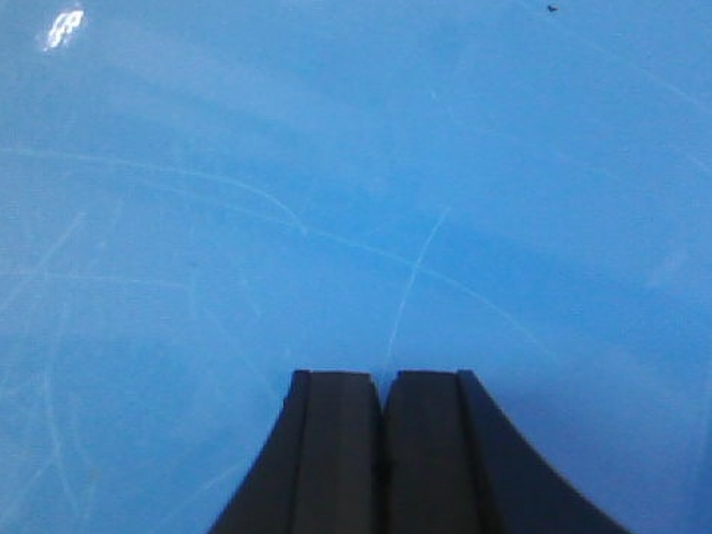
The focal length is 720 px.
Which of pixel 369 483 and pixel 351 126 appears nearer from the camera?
pixel 369 483

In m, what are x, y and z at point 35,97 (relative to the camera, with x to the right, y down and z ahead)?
(-0.058, -0.031, 0.135)

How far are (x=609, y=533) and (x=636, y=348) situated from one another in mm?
73

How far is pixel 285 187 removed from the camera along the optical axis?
5.42 inches

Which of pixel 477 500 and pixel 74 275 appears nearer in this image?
pixel 477 500

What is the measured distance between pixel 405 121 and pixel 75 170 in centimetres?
6.2

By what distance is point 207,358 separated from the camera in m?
0.14

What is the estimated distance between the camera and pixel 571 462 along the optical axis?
0.14 meters

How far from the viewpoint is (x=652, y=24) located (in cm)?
14.4

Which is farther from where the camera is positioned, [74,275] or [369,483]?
[74,275]

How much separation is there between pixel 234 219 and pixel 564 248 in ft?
0.21

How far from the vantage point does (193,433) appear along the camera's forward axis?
0.441 ft

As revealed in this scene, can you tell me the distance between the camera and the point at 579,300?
0.458 ft

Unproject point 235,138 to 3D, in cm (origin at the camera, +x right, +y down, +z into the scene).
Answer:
(-2.3, -2.4, 13.8)

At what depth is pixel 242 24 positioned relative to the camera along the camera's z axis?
13.9cm

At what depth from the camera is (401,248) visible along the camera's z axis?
0.14 metres

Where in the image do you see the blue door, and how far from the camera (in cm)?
(383, 126), 14.0 cm

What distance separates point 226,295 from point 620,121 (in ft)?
0.28
